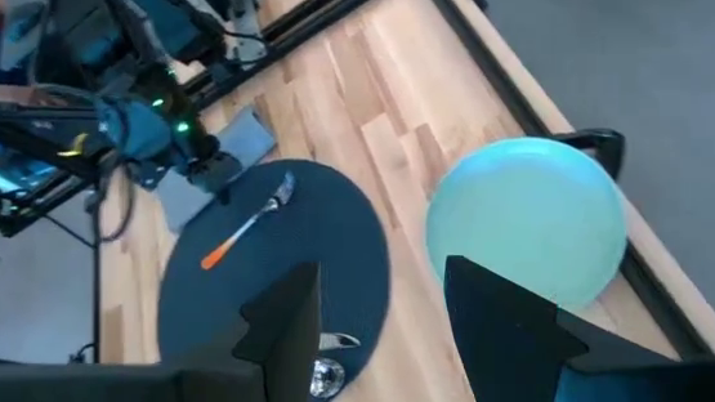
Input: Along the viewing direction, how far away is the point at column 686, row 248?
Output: 106.6cm from the camera.
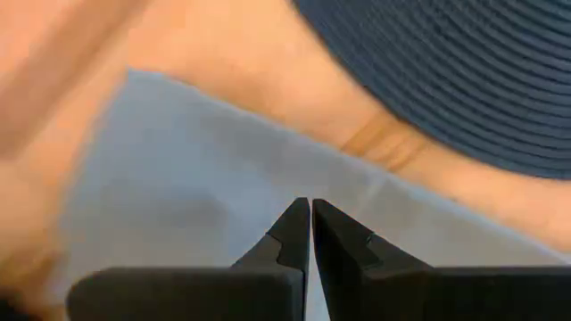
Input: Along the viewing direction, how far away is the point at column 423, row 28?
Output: 13.6cm from the camera.
